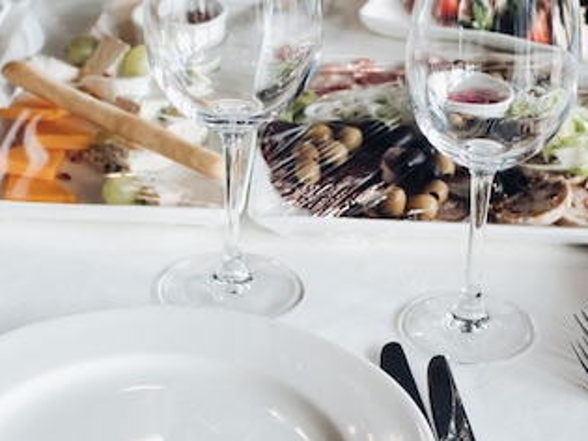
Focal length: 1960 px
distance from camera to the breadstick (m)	1.25
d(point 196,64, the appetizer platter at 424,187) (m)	0.19
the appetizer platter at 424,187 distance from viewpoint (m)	1.21
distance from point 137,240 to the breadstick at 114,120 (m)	0.09
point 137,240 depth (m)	1.21
